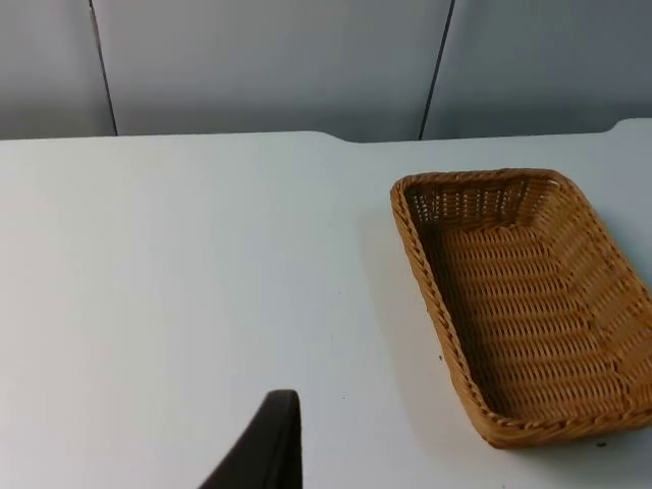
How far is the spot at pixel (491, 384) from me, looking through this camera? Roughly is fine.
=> Looks like 53 centimetres.
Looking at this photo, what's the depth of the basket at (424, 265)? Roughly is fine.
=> Roughly 55 centimetres from the viewpoint.
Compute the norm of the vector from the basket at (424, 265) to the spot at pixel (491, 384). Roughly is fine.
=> 12 centimetres or so.
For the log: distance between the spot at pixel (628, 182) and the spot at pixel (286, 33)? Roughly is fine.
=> Roughly 44 centimetres.
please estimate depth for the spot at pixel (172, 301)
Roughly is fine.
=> That's 57 centimetres.
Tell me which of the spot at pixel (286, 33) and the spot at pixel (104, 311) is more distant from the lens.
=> My answer is the spot at pixel (286, 33).
